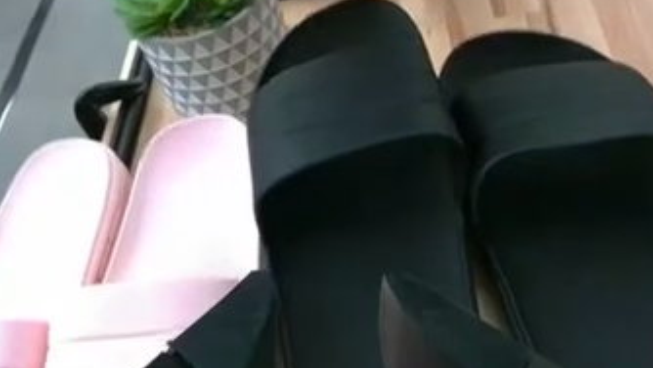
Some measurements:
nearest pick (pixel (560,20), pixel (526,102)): Pixel (526,102)
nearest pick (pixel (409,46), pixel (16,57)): Pixel (409,46)
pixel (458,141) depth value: 28.4 cm
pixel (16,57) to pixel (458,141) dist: 230.6 cm
